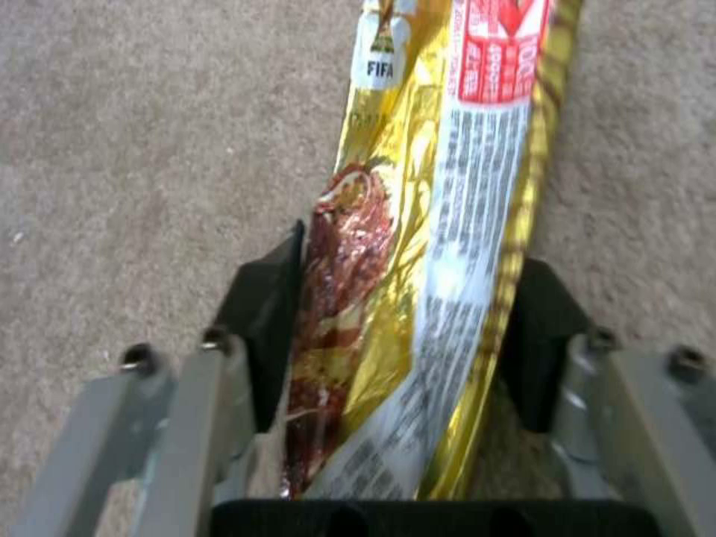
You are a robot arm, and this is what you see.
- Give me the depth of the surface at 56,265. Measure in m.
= 0.145
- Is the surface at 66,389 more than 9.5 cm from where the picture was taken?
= Yes.
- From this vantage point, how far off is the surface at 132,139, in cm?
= 15.7
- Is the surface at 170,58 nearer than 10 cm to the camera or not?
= No.
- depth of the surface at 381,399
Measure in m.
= 0.099
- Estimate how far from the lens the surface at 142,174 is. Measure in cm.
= 15.1
